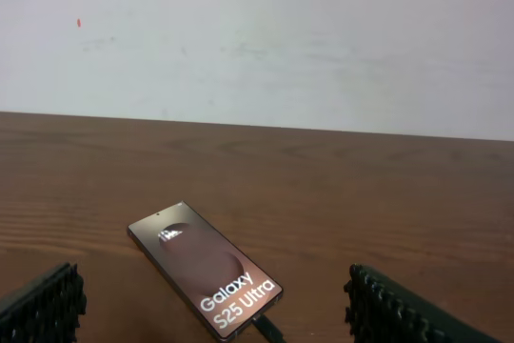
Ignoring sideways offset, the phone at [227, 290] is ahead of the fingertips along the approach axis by 13 cm.
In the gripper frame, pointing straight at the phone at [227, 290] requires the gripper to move down.
